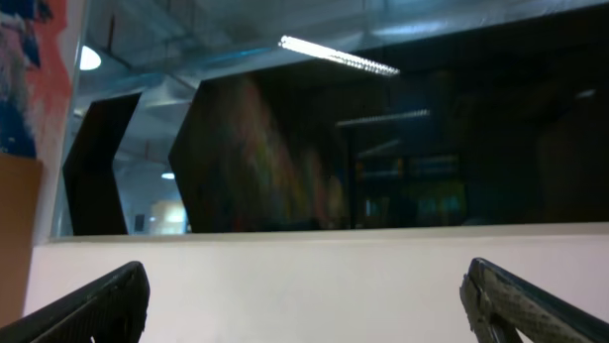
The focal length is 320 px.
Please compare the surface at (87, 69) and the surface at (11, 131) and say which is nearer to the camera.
the surface at (11, 131)
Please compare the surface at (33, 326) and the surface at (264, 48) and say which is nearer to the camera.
the surface at (33, 326)
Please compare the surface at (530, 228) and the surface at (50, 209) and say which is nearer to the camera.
the surface at (530, 228)
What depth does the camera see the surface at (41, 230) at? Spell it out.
ninety-six centimetres
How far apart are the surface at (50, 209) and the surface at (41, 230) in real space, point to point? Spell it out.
seven centimetres
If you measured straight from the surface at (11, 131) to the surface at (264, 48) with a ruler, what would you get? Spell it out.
seventy-seven centimetres
